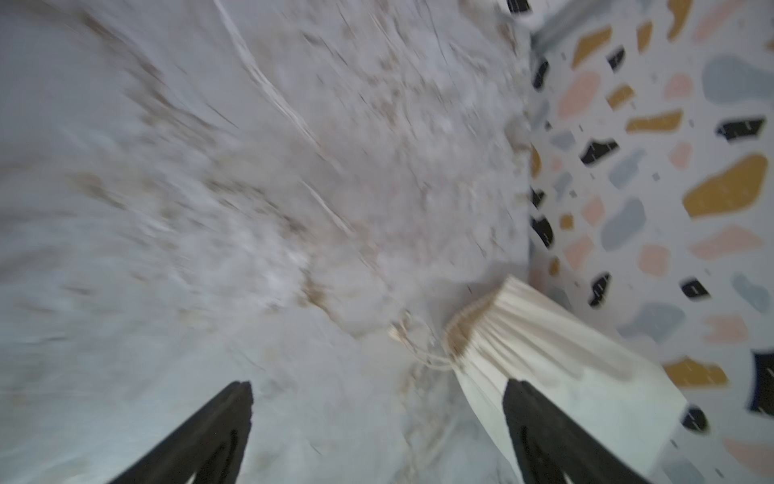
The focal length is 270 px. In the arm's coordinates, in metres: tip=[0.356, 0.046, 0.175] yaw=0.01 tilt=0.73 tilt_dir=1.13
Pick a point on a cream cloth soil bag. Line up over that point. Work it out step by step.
Cream cloth soil bag: at (514, 335)
Spot straight below the gripper: (317, 333)
Offset right in the picture ≈ 0.181 m
Offset up in the picture ≈ -0.003 m
Picture right, in the arm's axes = (cos(yaw), sin(yaw)) = (cos(0.01), sin(0.01)) = (1.000, 0.010)
Picture up, in the arm's axes = (-sin(yaw), cos(yaw)) = (-0.010, 1.000)
Move = offset right × picture right + offset up × picture up = 0.181 × (1.000, 0.010) + (-0.003) × (-0.010, 1.000) = (0.181, -0.001) m
New position = tip + move = (0.356, 0.046) + (0.181, -0.001) = (0.537, 0.045) m
Distance to move = √(0.181² + (-0.001)²) = 0.181 m
Lined up already (within 0.02 m)? 0.181 ≥ 0.02, so no
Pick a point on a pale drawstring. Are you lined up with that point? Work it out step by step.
Pale drawstring: at (436, 361)
Spot straight below the gripper: (317, 333)
Offset right in the picture ≈ 0.127 m
Offset up in the picture ≈ -0.032 m
Picture right, in the arm's axes = (cos(yaw), sin(yaw)) = (cos(0.01), sin(0.01)) = (1.000, 0.010)
Picture up, in the arm's axes = (-sin(yaw), cos(yaw)) = (-0.010, 1.000)
Move = offset right × picture right + offset up × picture up = 0.127 × (1.000, 0.010) + (-0.032) × (-0.010, 1.000) = (0.127, -0.031) m
New position = tip + move = (0.356, 0.046) + (0.127, -0.031) = (0.483, 0.015) m
Distance to move = √(0.127² + (-0.031)²) = 0.131 m
Lined up (within 0.02 m)? 0.131 ≥ 0.02, so no
